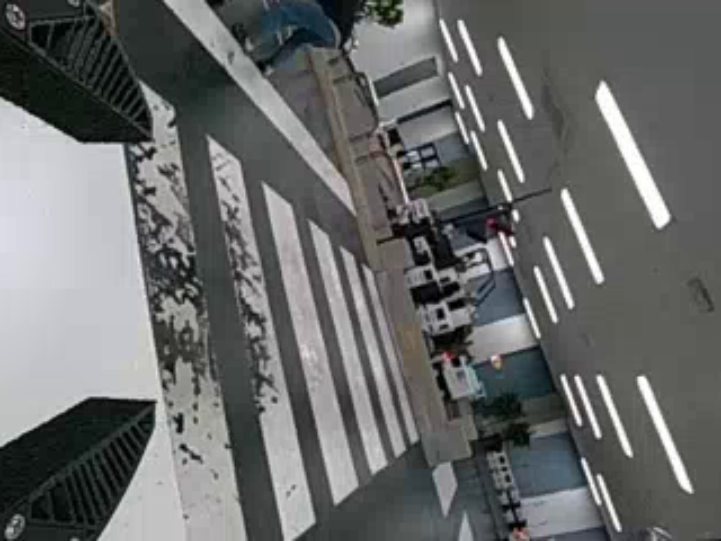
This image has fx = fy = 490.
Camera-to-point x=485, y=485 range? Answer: 13.0 m.
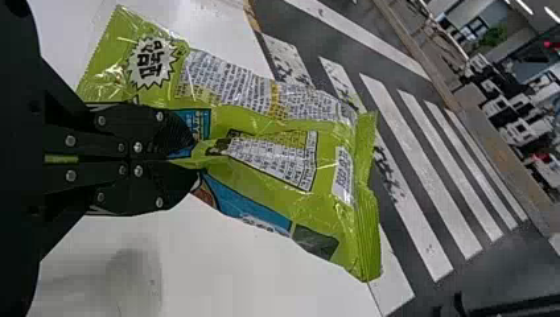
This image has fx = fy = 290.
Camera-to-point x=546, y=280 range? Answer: 3.6 m.
